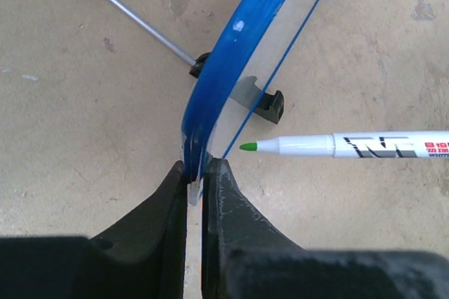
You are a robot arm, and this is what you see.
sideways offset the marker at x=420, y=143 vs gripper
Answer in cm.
8.4 right
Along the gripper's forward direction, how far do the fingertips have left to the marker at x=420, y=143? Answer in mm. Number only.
7
